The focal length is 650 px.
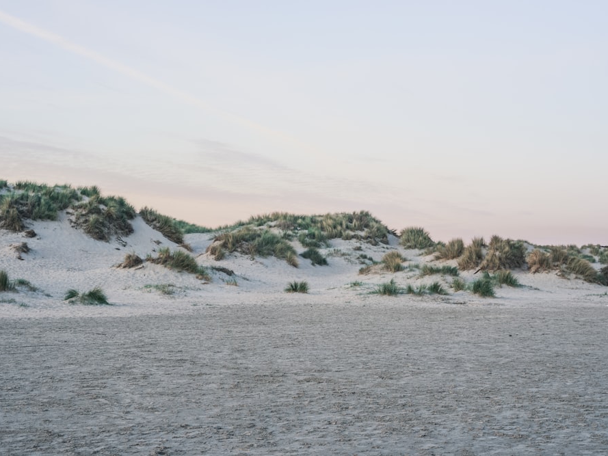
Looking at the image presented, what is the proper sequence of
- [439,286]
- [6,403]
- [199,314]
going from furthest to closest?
[439,286], [199,314], [6,403]

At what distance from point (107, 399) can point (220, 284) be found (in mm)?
13243

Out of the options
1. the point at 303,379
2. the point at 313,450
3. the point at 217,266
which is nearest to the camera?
the point at 313,450

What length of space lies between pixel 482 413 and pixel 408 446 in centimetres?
101

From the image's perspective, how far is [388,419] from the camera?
426 centimetres

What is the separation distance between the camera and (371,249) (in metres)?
31.3

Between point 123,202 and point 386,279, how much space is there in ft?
42.1

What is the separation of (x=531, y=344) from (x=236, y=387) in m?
4.37

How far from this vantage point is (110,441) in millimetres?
3728

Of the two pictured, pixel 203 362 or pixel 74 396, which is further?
pixel 203 362

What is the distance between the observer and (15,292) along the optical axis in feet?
43.9

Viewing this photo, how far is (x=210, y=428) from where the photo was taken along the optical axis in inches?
159

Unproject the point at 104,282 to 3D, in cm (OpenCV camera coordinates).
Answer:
(-536, 145, 1740)

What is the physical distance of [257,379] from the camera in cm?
562

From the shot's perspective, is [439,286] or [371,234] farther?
[371,234]

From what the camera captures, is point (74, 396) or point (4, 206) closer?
point (74, 396)

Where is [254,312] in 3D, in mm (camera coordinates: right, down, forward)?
(-922, 1589, 12122)

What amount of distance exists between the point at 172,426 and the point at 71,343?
4157mm

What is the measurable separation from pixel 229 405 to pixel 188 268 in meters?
14.2

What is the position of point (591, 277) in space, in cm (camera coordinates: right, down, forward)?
(902, 154, 2022)

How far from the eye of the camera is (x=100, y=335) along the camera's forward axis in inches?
338

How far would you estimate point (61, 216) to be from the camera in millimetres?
24951

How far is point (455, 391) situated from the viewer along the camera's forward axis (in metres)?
5.15
